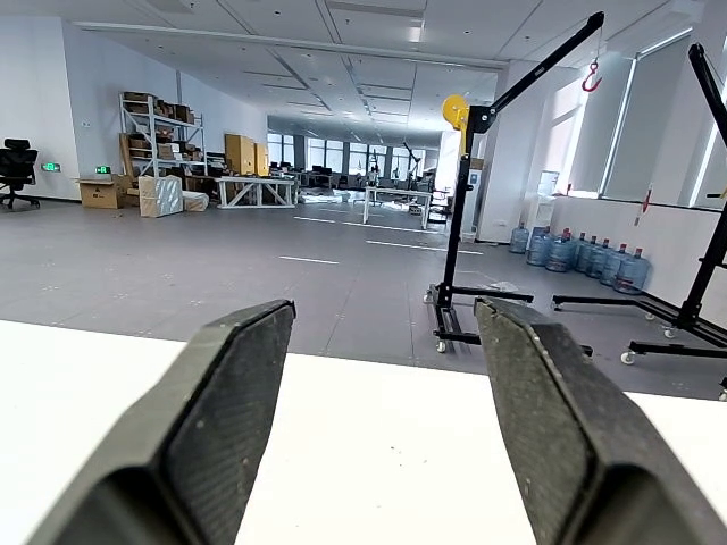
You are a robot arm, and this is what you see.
The nearer to the camera, of point <394, 502> and point <490, 369>, is point <490, 369>.
Between point <36, 517> and point <58, 384>, the lens is nearest to point <36, 517>.
The range from the camera to point <348, 387> is 348 millimetres.
Point <425, 407> appears at a camera distance of 331 millimetres.
As far as I can tell, point <503, 489> is 250 millimetres from the camera.
